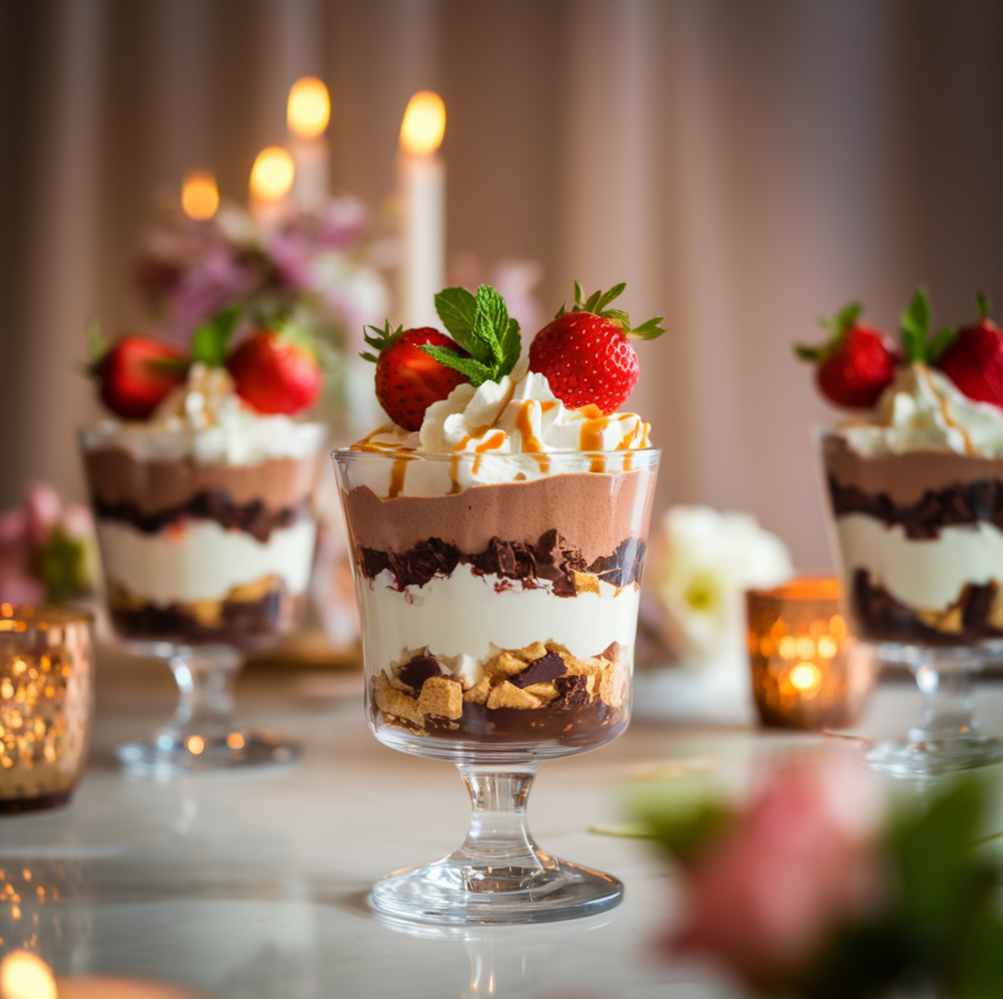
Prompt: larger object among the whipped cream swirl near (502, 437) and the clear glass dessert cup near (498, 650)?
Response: The clear glass dessert cup.

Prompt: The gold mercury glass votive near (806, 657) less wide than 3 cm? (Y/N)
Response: N.

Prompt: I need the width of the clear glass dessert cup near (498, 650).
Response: 7.2 cm.

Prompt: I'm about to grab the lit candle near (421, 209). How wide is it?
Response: 1.8 cm.

